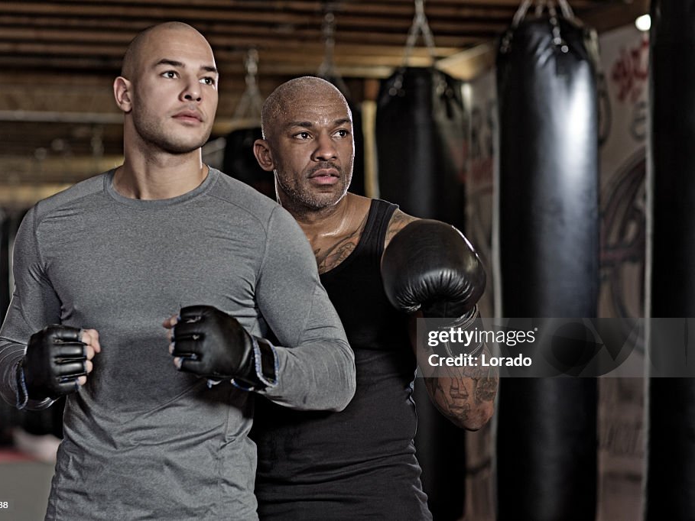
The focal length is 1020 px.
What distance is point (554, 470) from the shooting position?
10.7 feet

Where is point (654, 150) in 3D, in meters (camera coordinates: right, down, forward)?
(0.87, -0.31, 2.88)

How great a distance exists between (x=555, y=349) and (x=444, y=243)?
1.50 meters

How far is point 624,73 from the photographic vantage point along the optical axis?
4372 millimetres

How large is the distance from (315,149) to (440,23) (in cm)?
306

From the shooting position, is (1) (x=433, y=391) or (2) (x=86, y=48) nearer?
(1) (x=433, y=391)

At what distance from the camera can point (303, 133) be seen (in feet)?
6.75

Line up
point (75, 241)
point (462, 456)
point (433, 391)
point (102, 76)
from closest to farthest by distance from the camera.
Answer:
point (75, 241) → point (433, 391) → point (462, 456) → point (102, 76)

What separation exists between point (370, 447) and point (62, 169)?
8600 mm

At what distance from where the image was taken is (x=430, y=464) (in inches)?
149

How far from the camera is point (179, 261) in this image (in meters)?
1.73

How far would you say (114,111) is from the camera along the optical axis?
6.52m

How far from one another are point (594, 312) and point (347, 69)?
3.11m

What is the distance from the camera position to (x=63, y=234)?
1778 millimetres

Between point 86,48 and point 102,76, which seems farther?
point 102,76

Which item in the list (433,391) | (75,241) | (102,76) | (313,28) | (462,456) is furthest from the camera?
(102,76)

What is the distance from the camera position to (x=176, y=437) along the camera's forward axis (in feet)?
5.55

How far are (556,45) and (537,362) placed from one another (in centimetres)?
103

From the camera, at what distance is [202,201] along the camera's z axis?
1796 millimetres

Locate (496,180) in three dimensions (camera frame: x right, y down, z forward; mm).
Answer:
(519, -278, 3547)

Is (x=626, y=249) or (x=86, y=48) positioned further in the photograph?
(x=86, y=48)

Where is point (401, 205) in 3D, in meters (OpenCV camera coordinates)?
(0.20, -0.20, 3.72)

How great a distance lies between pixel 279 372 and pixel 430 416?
218 cm
